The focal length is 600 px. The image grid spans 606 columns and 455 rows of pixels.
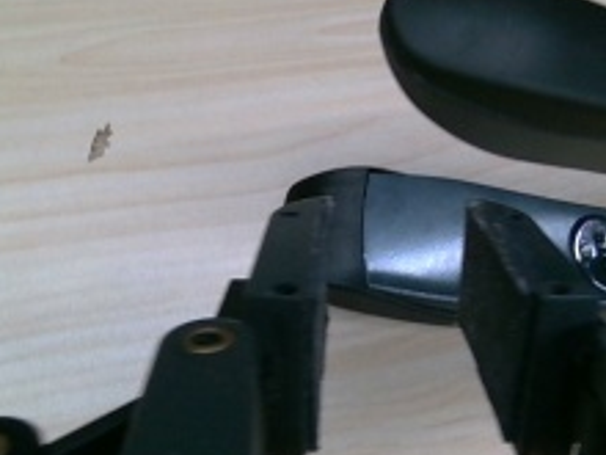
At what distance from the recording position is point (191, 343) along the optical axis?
0.253ft

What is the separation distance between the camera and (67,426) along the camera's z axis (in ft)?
0.548

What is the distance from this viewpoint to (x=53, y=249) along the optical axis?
19.2 centimetres

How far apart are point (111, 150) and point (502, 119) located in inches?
5.54

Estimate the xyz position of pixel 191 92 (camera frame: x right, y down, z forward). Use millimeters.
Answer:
(-41, -50, 229)

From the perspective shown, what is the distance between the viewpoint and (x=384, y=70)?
24.6 cm

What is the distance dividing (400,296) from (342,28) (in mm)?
129

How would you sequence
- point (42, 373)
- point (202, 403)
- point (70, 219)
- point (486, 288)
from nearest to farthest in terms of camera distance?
point (202, 403)
point (486, 288)
point (42, 373)
point (70, 219)

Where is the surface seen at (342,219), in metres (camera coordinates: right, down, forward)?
(0.013, -0.003, 0.191)

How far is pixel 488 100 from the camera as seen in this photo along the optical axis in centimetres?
11.6

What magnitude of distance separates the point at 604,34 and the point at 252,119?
13.2cm

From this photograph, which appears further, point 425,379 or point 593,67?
point 425,379

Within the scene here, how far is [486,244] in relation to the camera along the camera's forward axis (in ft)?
0.323

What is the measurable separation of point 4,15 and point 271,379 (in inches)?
8.37

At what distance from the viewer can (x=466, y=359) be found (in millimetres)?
188

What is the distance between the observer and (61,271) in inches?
7.43

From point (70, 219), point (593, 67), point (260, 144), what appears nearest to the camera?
point (593, 67)

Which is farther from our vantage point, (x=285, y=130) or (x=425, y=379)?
(x=285, y=130)

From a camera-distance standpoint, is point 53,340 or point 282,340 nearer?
point 282,340

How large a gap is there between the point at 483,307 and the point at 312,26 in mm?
185

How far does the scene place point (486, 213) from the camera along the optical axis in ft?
0.360

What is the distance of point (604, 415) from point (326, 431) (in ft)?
0.367

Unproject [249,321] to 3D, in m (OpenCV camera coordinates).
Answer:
(-0.007, 0.013, 0.081)
